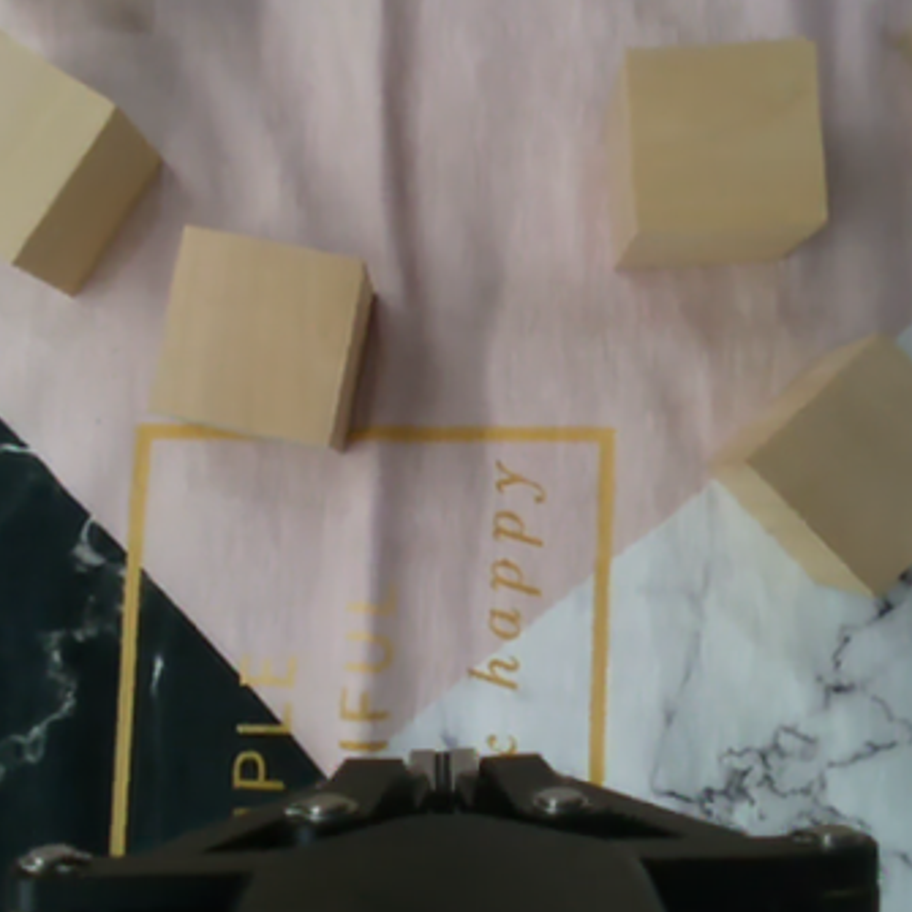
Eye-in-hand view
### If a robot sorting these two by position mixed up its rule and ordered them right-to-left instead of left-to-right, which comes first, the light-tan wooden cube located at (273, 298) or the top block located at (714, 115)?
the top block

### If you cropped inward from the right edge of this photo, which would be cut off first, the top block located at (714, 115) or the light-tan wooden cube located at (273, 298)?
the top block

